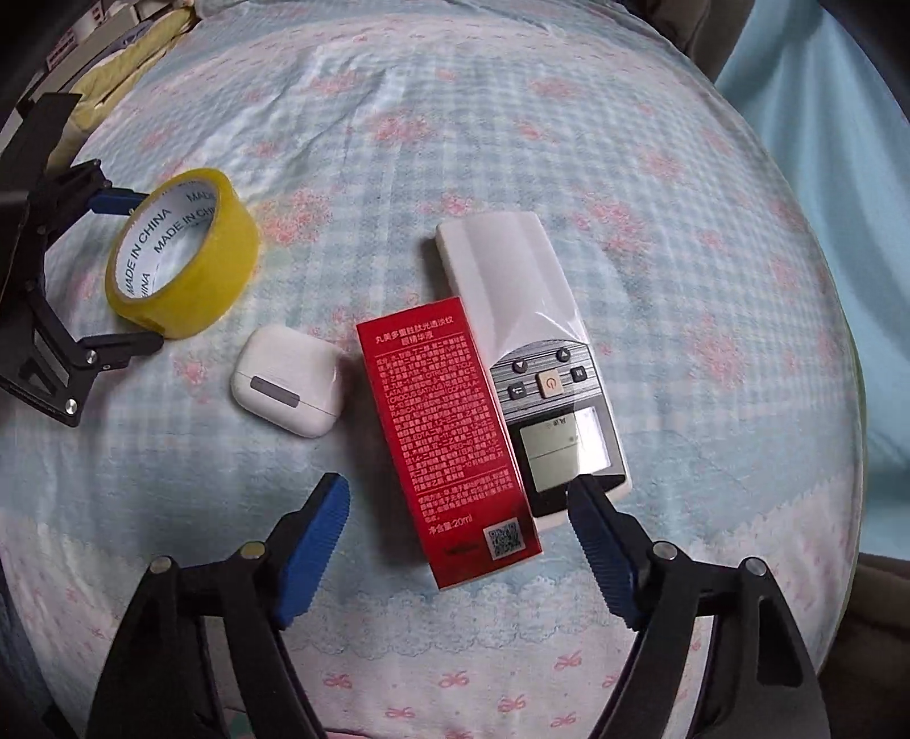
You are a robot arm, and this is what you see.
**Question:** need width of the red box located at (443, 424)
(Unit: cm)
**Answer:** 4.1cm

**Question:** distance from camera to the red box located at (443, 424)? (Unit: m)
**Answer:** 0.121m

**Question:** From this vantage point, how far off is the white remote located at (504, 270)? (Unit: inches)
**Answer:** 6.2in

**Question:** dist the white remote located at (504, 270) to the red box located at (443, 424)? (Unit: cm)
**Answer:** 8.2cm

